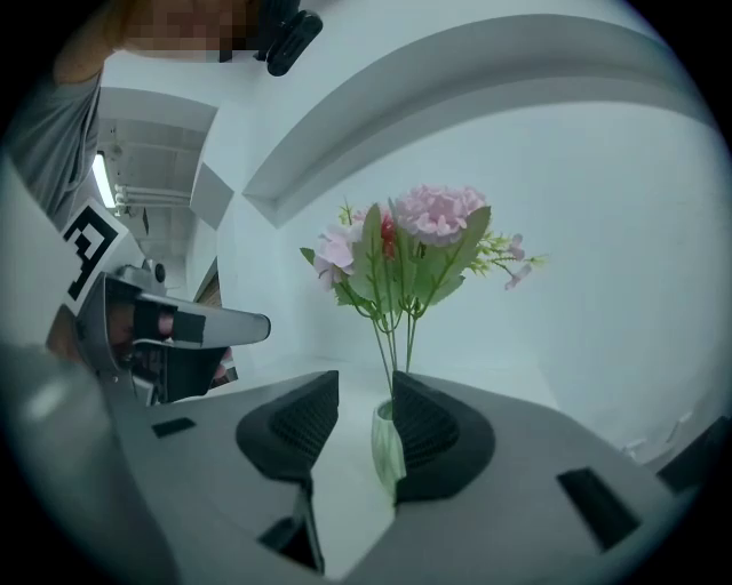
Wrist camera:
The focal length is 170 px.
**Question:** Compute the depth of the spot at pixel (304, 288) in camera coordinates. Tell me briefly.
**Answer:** Around 59.6 centimetres.

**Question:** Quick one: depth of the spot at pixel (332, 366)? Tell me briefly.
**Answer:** It's roughly 52.4 centimetres from the lens.

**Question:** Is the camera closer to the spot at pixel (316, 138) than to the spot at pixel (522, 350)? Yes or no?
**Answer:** no

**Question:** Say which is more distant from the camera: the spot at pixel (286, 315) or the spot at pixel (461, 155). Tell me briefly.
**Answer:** The more distant is the spot at pixel (286, 315).

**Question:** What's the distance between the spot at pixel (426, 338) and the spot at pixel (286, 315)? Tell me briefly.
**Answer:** roughly 53.8 centimetres

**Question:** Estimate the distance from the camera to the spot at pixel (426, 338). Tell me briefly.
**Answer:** I'd say 39.0 centimetres.

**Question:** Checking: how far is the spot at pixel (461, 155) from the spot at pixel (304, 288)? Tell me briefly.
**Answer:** 59.7 centimetres

